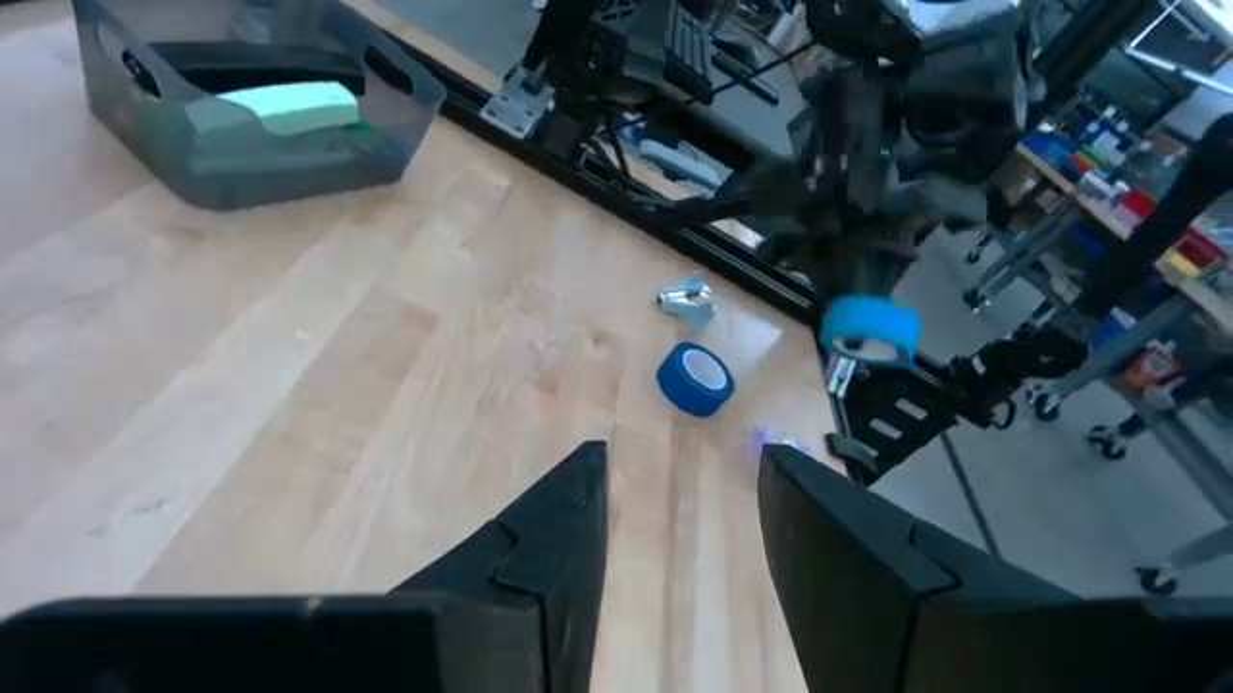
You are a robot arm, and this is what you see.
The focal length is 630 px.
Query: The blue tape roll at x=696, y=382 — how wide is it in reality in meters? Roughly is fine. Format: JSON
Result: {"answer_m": 0.06}
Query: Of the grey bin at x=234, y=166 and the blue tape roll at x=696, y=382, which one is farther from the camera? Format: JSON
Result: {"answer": "blue tape roll"}
